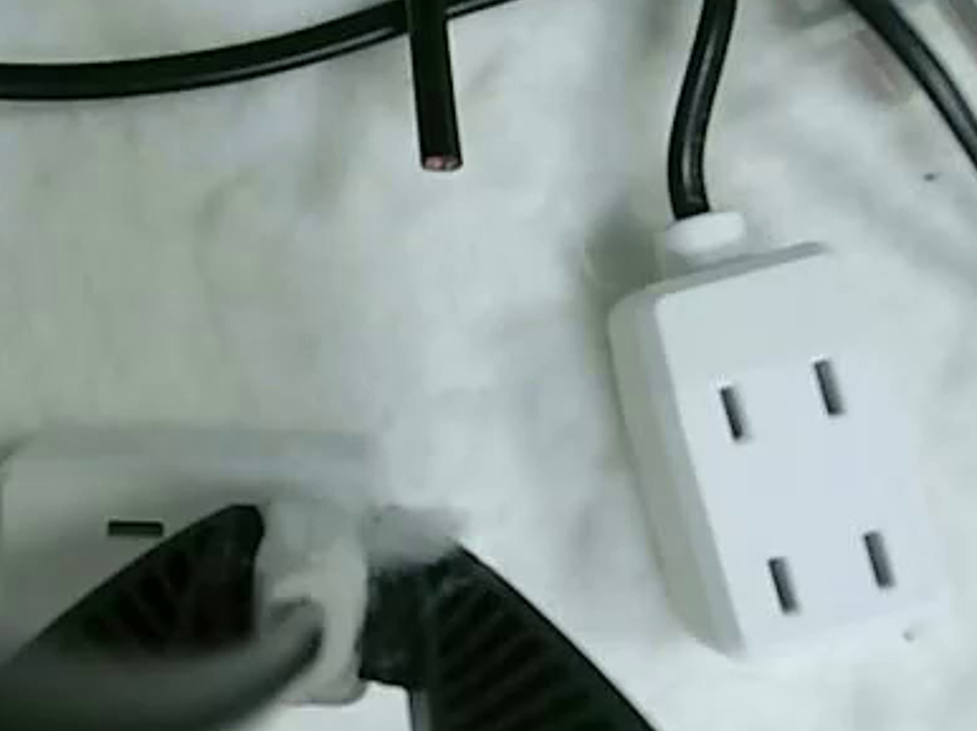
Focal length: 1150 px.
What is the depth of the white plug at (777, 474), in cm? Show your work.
Real size ≈ 4.8 cm
Endpoints: (713, 214), (818, 639)
Apparent size = √((818 - 713)² + (639 - 214)²) = 438 px
Depth = focal length · real size / apparent size = 1150 · 4.8 / 438 = 12.6 cm
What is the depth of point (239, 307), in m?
0.135
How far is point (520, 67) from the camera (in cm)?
13.3
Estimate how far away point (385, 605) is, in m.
0.123
